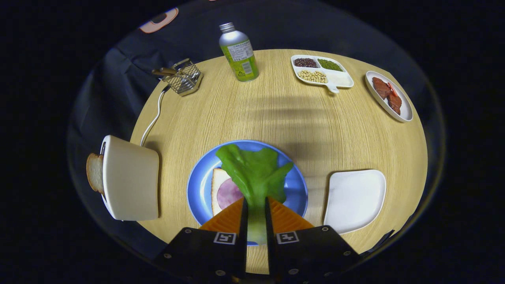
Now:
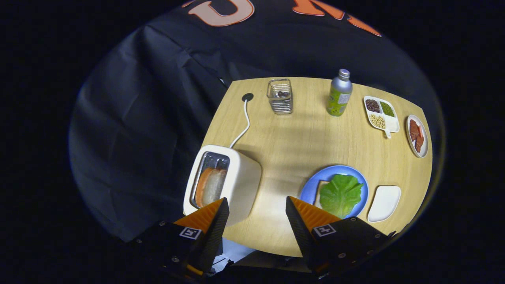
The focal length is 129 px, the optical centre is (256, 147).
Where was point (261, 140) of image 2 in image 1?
[165, 128]
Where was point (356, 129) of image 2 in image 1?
[276, 90]
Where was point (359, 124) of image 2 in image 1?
[282, 83]
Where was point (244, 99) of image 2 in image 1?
[162, 91]
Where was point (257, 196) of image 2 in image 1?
[162, 192]
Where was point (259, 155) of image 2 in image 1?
[160, 144]
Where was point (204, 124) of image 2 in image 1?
hidden
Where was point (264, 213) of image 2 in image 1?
[171, 213]
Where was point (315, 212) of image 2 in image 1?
on the gripper
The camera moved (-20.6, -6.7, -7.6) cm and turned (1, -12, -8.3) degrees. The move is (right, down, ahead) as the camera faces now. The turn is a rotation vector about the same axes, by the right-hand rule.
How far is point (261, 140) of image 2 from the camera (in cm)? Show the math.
In image 1: (165, 128)
Lens distortion: too large to triangulate
Depth ≈ 43.6 cm
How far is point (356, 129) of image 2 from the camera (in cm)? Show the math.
In image 1: (276, 90)
Lens distortion: too large to triangulate
Depth ≈ 33.0 cm
